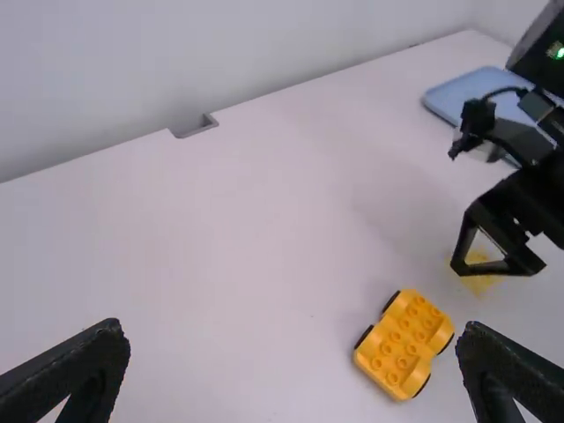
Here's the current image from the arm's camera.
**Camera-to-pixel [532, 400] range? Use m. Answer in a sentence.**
From the viewpoint of this photo, pixel [532, 400] is 0.067 m away.

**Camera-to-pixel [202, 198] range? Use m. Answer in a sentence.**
From the viewpoint of this photo, pixel [202, 198] is 0.399 m away.

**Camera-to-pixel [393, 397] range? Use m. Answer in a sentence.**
From the viewpoint of this photo, pixel [393, 397] is 0.278 m away.

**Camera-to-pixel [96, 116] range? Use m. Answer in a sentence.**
From the viewpoint of this photo, pixel [96, 116] is 0.419 m away.

